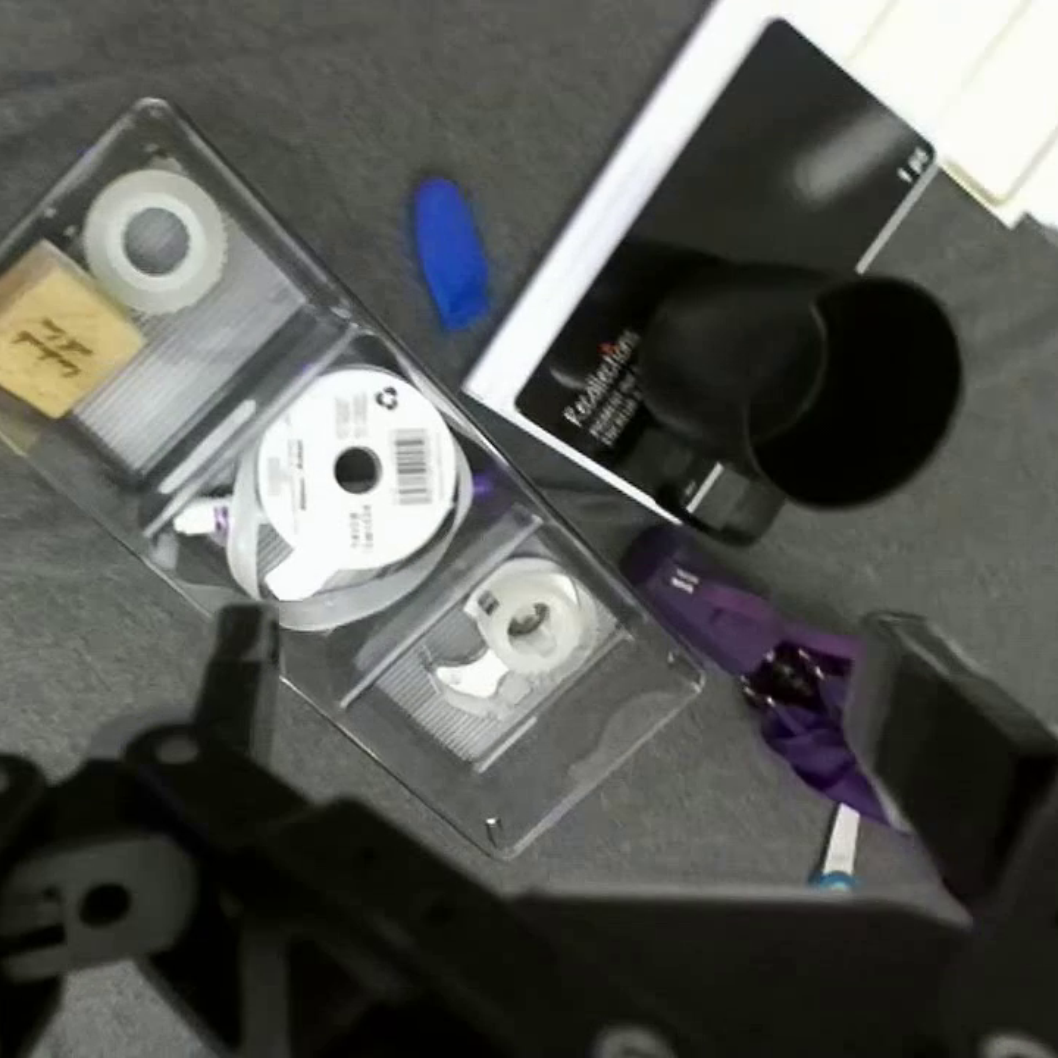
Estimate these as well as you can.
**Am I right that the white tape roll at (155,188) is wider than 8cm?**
no

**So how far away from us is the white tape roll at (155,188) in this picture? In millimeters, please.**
412mm

